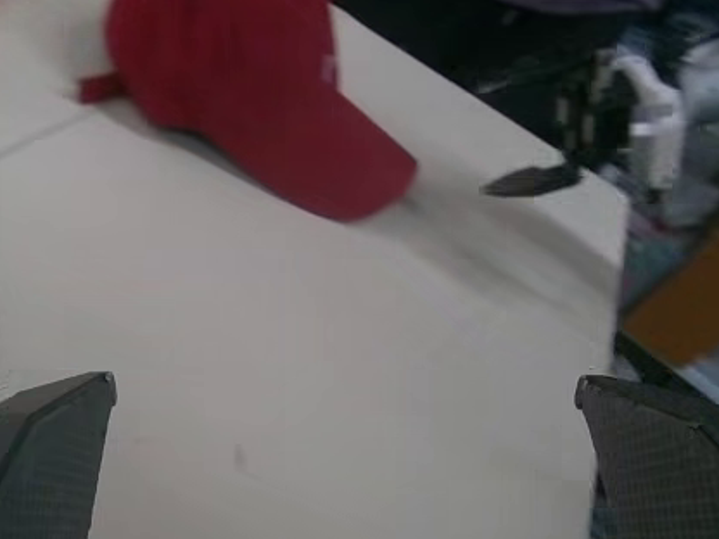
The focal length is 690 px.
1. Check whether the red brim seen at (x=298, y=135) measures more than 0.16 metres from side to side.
No.
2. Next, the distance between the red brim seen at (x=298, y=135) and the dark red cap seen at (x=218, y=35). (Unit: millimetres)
80 millimetres.
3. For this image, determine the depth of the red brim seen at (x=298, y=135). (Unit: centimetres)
45.5 centimetres.
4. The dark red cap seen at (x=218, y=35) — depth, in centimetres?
42.3 centimetres.
